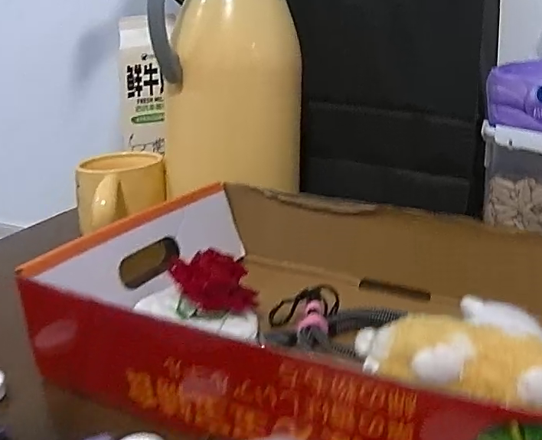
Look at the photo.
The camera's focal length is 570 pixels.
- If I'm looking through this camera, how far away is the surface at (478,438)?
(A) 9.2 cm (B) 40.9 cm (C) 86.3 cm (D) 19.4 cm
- D
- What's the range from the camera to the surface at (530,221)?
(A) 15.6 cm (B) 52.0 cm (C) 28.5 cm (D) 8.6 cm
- B
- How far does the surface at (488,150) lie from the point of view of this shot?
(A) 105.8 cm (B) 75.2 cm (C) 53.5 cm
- C
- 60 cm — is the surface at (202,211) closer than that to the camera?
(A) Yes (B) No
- A
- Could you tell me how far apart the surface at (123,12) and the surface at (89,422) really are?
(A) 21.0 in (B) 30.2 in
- B
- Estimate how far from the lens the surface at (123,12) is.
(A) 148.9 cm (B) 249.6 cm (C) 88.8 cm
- C
